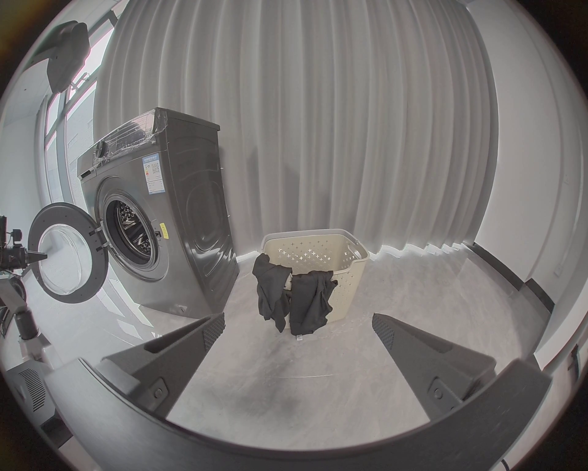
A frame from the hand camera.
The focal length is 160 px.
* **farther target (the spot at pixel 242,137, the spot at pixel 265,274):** the spot at pixel 242,137
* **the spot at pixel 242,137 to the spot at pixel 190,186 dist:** 0.538 m
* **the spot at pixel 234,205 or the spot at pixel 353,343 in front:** the spot at pixel 353,343
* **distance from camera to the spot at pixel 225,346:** 0.548 m
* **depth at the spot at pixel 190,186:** 0.468 m
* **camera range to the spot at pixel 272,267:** 0.451 m
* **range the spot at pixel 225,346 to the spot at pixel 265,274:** 0.420 m
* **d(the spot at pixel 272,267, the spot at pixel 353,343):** 0.483 m
